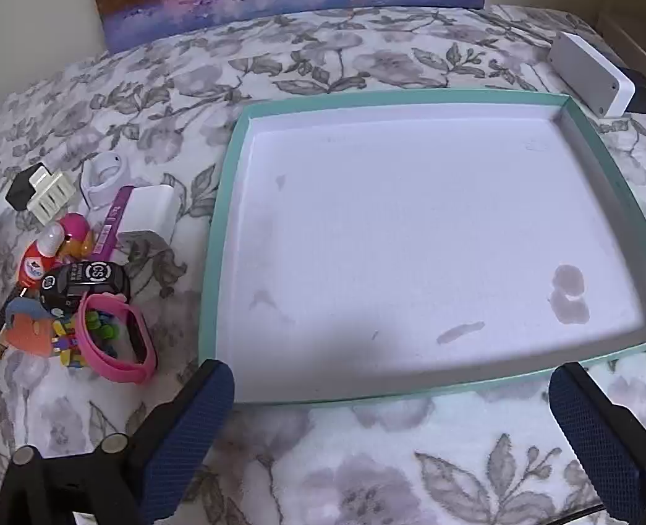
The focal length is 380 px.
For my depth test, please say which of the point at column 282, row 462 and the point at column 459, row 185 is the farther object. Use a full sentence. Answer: Comparing the point at column 282, row 462 with the point at column 459, row 185, the object at greater depth is the point at column 459, row 185.
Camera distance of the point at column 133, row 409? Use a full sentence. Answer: The estimated depth of the point at column 133, row 409 from the camera is 0.211 m.
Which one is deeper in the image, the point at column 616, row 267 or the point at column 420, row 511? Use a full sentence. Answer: Looking at the point at column 420, row 511 and the point at column 616, row 267, the one further back is the point at column 616, row 267.
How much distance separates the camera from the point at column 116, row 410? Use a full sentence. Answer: The point at column 116, row 410 lies at roughly 0.211 m from the camera.
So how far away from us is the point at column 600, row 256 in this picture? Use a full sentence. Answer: The distance between the lens and the point at column 600, row 256 is 0.215 m.
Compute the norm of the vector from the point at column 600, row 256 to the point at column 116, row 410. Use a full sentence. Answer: The point at column 600, row 256 and the point at column 116, row 410 are 0.348 m apart.
